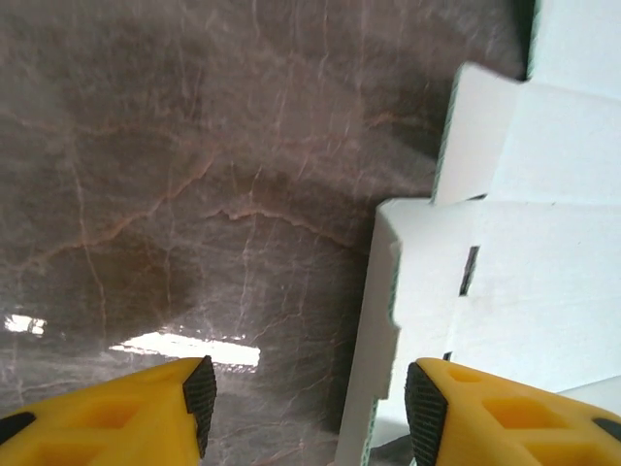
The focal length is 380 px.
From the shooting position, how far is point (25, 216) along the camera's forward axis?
0.276 ft

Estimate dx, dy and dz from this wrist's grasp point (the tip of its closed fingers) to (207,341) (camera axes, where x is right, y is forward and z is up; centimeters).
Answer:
(-3.0, 1.8, 0.3)

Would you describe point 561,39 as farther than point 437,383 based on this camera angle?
Yes

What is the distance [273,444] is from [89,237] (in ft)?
0.315

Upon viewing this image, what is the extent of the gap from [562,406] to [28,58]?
4.70 inches

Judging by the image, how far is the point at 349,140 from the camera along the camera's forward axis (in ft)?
0.353

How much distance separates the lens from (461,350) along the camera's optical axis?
159 mm

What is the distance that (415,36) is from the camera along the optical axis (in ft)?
0.343

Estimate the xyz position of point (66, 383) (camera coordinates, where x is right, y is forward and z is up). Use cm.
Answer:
(-6.3, 10.0, -4.0)

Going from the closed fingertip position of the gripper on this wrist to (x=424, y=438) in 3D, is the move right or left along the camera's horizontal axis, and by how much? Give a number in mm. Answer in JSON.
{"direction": "right", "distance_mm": 24}

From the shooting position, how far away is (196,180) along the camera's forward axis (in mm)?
95

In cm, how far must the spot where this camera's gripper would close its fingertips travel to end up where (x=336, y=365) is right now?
4.4

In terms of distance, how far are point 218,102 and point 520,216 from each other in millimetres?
119

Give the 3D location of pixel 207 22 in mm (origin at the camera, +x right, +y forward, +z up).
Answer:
(-22, 85, 47)

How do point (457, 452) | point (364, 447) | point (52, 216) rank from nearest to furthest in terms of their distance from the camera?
point (457, 452)
point (52, 216)
point (364, 447)

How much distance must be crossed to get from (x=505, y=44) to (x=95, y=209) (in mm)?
126

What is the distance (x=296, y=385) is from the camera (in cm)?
13.1

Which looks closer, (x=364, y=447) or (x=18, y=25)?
(x=18, y=25)

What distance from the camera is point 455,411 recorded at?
0.216ft

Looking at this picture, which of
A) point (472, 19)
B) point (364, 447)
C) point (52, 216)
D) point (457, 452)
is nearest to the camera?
point (457, 452)

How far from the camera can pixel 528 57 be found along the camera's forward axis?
0.122m

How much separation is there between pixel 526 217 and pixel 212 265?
12.0 cm

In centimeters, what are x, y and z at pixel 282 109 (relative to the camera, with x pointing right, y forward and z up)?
(-0.6, 9.8, 3.2)

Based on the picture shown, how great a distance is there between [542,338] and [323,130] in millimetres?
153

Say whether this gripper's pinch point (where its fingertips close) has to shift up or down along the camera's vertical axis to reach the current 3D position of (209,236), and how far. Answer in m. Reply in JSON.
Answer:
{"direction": "up", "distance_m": 0.034}

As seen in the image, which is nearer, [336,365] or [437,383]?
[437,383]

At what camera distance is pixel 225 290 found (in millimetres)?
109
